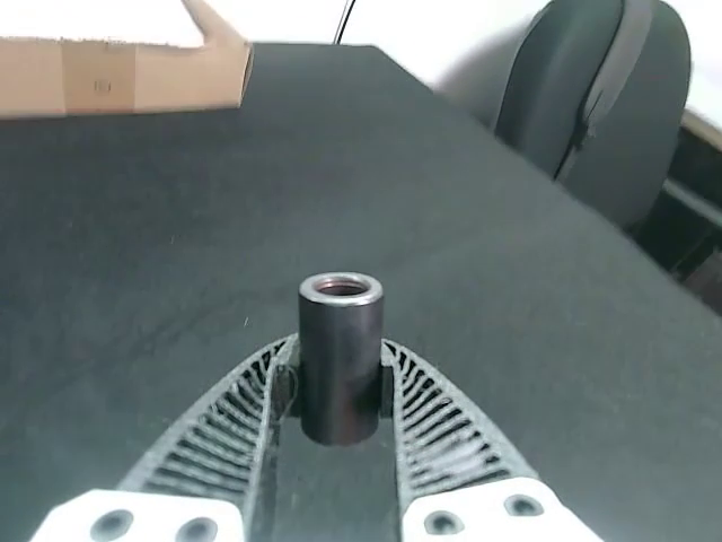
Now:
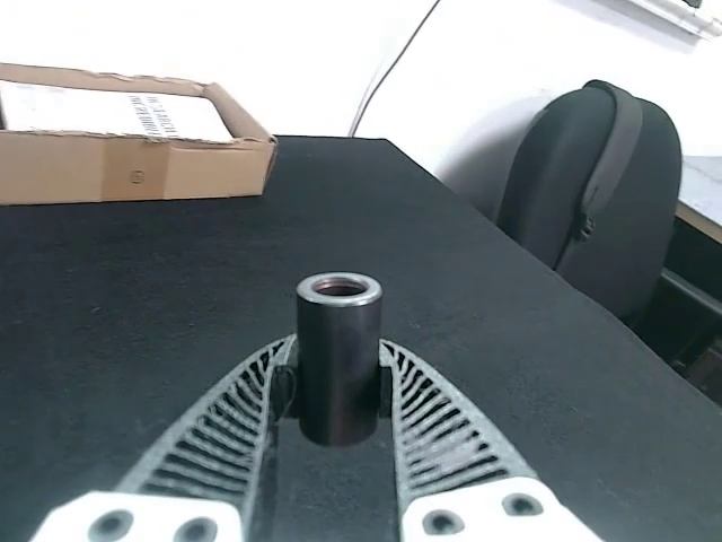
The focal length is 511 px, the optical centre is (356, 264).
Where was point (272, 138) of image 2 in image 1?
[247, 43]
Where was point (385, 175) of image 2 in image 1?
[374, 83]
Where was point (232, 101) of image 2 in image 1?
[203, 3]
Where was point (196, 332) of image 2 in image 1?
[174, 252]
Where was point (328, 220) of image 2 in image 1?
[313, 133]
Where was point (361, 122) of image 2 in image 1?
[346, 27]
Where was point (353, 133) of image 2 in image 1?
[339, 40]
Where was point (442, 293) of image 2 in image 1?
[434, 206]
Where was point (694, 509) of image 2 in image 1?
[683, 413]
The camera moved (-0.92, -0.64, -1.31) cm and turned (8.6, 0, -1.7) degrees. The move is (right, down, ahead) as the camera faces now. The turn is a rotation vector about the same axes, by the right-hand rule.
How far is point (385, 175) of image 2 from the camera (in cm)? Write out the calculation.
Same point in image 1: (374, 83)
Lens distortion: small
Without the rotation = (374, 83) rotated by (-8.6, 0, 1.7) degrees = (377, 166)
Shift in y = 166 − 175 = -9 px, too small to triangulate
Depth by eye ≈ 56.8 cm
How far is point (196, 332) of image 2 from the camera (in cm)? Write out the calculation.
Same point in image 1: (174, 252)
Lens distortion: small
Without the rotation = (174, 252) rotated by (-8.6, 0, 1.7) degrees = (172, 324)
Shift in x = 172 − 196 = -24 px
Pixels from centre = 172 − 356 = -184 px
Depth = (focal length × move right − pixels from centre × move ahead) / shift = (511 × (-0.92) − (-184) × (-1.31)) / (-24) = (-470.12 − 241.04) / (-24) = -711.16 / (-24) = 29.6 cm
